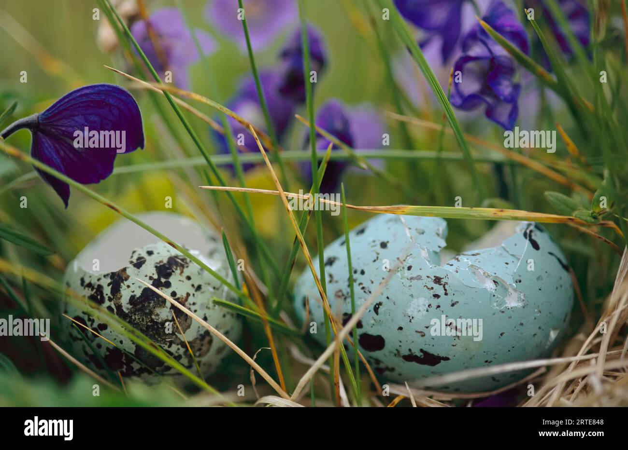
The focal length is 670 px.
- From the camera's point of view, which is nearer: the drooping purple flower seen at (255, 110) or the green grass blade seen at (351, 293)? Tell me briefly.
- The green grass blade.
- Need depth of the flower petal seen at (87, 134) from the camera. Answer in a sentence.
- The flower petal seen at (87, 134) sits about 13 cm away.
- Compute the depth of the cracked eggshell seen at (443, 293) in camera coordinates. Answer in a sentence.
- It's 13 cm away.
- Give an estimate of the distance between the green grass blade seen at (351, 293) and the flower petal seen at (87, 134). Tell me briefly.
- 6 cm
